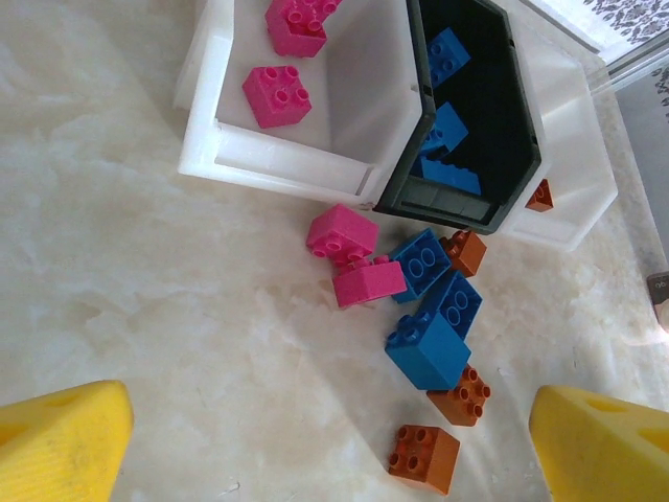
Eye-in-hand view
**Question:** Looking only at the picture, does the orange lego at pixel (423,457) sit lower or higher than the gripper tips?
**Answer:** lower

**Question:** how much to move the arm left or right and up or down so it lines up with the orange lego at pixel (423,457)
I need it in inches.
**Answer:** right 2.1 inches, down 5.3 inches

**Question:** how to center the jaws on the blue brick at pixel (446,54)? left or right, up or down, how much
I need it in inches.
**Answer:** right 3.7 inches, up 2.8 inches

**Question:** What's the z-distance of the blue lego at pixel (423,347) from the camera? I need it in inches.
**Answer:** 9.8 inches

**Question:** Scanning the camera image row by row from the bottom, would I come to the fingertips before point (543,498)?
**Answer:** no

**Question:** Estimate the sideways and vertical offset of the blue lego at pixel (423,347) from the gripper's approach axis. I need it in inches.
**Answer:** right 2.2 inches, down 3.5 inches

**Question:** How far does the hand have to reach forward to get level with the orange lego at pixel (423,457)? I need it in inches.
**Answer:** 3.6 inches

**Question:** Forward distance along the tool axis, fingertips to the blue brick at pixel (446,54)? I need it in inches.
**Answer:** 11.8 inches

